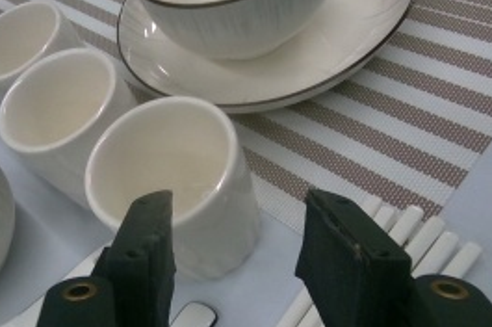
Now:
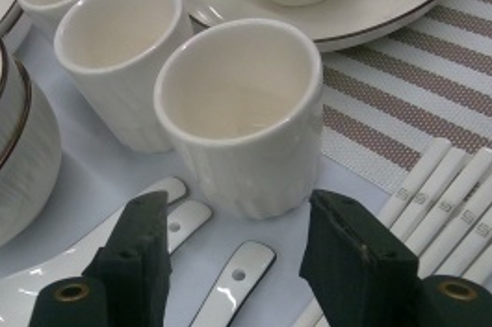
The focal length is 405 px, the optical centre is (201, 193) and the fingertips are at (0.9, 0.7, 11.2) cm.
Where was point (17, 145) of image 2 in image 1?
out of view
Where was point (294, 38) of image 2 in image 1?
[211, 115]
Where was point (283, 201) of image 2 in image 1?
[221, 264]
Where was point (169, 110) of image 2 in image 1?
[98, 193]
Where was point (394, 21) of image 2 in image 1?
[330, 80]
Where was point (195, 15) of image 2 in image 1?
[144, 74]
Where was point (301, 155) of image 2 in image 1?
[233, 217]
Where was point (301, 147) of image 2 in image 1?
[232, 210]
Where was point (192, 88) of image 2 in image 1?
[123, 164]
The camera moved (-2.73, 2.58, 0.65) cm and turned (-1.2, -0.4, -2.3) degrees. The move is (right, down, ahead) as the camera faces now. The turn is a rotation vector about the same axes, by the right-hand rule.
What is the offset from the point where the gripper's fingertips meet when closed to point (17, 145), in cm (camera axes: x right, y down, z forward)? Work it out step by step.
Match in image 1: out of view, so can't triangulate
Estimated depth ≈ 17.1 cm
Right of the camera = (x − centre x) × depth / focal length = (17 − 201) × 17.1 / 405 = -7.8 cm
Down from the camera = (y − centre y) × depth / focal length = (145 − 193) × 17.1 / 405 = -2.0 cm
Offset = (right, down, depth) − fingertips = (-7.8, -2.0, 17.1) − (0.9, 0.7, 11.2) = (-8.7, -2.7, 5.9) cm
Between the fingers? no
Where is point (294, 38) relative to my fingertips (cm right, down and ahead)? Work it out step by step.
Match in image 1: (211, 115)
Lens distortion: small
With the camera's turn undone = (211, 115) rotated by (1.2, 0.4, 2.3) degrees = (217, 107)
Parallax in x = 217 − 294 = -77 px
Pixels from centre = 217 − 201 = 16 px
Depth = (focal length × move right − pixels from centre × move ahead) / parallax = (405 × (-2.73) − 16 × 0.65) / (-77) = (-1105.65 − 10.4) / (-77) = -1116.05 / (-77) = 14.5 cm
Right of the camera = (x − centre x) × depth / focal length = (294 − 201) × 14.5 / 405 = 3.3 cm
Down from the camera = (y − centre y) × depth / focal length = (38 − 193) × 14.5 / 405 = -5.5 cm
Offset = (right, down, depth) − fingertips = (3.3, -5.5, 14.5) − (0.9, 0.7, 11.2) = (2.4, -6.2, 3.3) cm
Between the fingers? no
